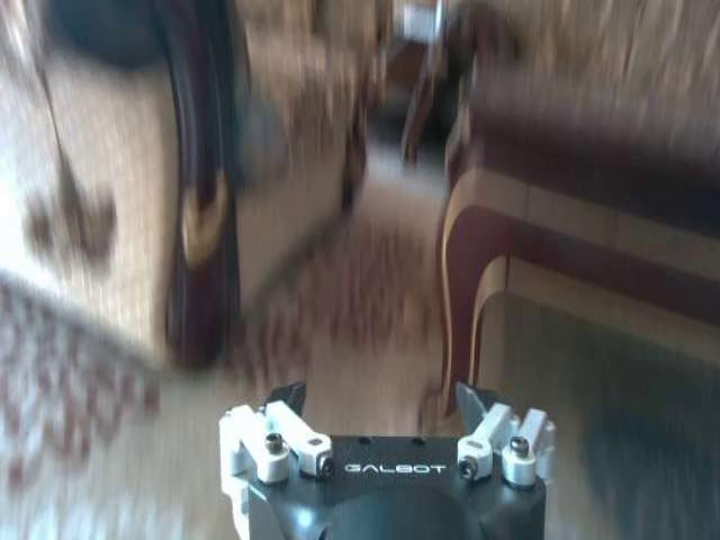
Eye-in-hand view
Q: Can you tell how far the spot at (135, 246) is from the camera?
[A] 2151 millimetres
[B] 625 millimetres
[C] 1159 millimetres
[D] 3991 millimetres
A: B
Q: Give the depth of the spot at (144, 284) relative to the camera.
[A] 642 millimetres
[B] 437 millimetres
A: A
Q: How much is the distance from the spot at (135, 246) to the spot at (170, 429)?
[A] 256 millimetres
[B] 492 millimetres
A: A
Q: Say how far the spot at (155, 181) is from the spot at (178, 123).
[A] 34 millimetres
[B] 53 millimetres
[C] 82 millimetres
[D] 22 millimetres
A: C
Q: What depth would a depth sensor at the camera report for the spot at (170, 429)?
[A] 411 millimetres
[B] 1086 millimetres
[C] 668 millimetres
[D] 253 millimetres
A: C
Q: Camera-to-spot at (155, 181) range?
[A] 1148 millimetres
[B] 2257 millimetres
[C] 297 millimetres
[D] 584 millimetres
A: D
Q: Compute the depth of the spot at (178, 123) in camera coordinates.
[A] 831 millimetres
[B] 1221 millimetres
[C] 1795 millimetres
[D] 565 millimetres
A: D
